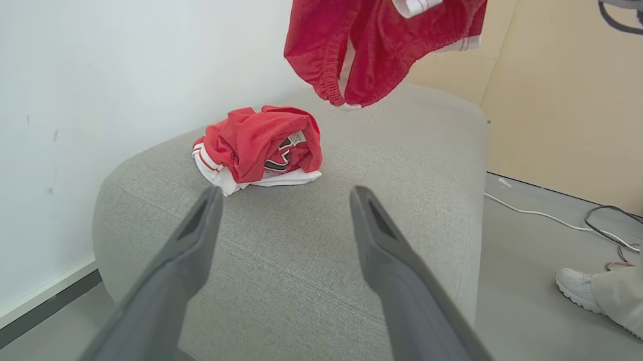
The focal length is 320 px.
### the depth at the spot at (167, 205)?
16.3 inches.

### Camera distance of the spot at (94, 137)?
21.5 inches.

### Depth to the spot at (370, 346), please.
13.0 inches.

